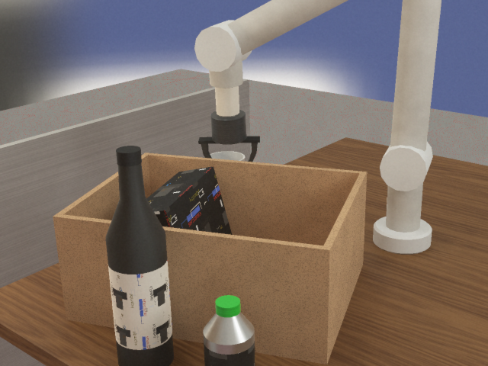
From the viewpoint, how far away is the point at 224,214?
1.176 m

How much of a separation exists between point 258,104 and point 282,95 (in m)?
0.362

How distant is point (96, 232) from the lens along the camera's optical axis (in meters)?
0.972

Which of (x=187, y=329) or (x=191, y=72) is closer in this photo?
(x=187, y=329)

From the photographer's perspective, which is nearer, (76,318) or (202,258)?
(202,258)

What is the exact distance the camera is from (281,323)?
3.041ft

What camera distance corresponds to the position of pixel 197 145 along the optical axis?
6.430 ft

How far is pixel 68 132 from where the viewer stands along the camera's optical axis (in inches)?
63.39

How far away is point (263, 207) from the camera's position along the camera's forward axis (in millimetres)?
1203

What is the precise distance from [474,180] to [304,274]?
81.4 cm

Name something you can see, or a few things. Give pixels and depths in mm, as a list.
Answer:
- bottle (138, 271): 859 mm

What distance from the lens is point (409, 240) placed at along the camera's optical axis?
121.0 centimetres

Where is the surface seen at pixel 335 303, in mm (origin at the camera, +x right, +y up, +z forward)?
(126, -165, 950)

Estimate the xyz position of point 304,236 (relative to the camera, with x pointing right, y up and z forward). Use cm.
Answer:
(10.5, -9.3, 119.8)

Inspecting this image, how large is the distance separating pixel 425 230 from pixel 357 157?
0.519 meters

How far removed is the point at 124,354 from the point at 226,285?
16.1cm

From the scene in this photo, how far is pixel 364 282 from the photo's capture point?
1.134 metres

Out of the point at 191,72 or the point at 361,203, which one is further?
the point at 191,72
